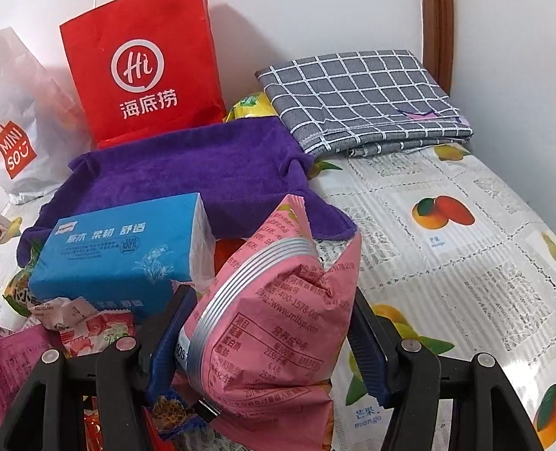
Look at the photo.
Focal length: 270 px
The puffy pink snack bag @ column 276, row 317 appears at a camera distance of 7.1cm.
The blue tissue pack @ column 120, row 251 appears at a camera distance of 16.7cm.
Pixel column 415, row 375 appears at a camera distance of 5.9cm.
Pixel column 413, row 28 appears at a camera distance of 43.6cm.
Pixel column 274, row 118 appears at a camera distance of 37.9cm.
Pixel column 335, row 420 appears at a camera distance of 13.0cm.
